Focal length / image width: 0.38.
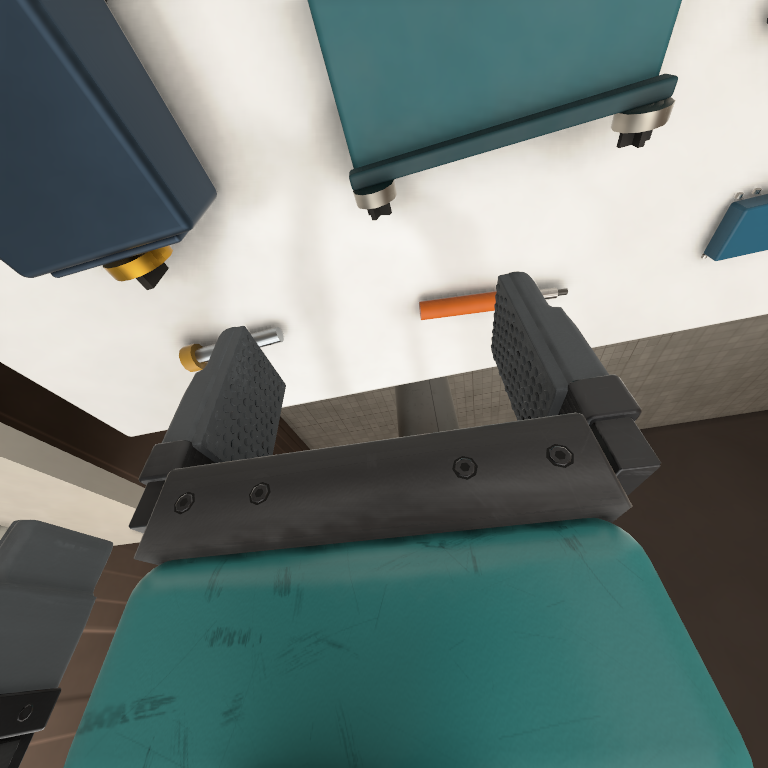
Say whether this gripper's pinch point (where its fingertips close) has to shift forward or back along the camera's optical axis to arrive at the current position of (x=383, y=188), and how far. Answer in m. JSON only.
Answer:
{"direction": "forward", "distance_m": 0.054}

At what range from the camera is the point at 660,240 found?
0.893 feet

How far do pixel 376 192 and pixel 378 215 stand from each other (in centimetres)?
1.8

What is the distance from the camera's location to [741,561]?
1.663 metres

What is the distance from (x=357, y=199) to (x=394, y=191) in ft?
0.075

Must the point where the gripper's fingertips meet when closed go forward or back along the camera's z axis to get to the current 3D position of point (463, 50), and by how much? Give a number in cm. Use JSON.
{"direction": "forward", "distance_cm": 2.5}

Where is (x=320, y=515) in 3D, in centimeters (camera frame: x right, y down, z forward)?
(-1.2, 2.6, 6.2)

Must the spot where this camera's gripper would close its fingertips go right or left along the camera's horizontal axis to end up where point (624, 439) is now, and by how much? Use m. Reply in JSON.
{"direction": "right", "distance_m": 0.054}

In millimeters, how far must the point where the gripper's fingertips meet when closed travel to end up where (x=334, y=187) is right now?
162

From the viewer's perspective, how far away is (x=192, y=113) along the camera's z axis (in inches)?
7.65

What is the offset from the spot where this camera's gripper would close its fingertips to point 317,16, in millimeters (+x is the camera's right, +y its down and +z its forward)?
(-27, -150, 15)

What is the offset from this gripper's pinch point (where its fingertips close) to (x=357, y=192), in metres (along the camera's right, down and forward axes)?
(-0.013, -0.096, 0.060)

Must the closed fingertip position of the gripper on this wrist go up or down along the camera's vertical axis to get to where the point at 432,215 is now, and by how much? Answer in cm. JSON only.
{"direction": "up", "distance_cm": 11.3}

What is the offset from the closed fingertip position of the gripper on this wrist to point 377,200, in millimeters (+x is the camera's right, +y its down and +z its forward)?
(0, -89, 56)

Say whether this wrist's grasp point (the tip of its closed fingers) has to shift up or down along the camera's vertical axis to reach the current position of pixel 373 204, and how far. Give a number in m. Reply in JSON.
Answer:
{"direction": "up", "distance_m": 0.088}

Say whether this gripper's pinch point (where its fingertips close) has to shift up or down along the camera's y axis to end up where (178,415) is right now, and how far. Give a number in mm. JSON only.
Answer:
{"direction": "down", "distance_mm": 29}

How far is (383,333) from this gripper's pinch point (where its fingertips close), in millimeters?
210

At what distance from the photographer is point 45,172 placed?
6.46 inches

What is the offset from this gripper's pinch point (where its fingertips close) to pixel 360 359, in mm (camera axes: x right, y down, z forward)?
(-24, -10, 236)
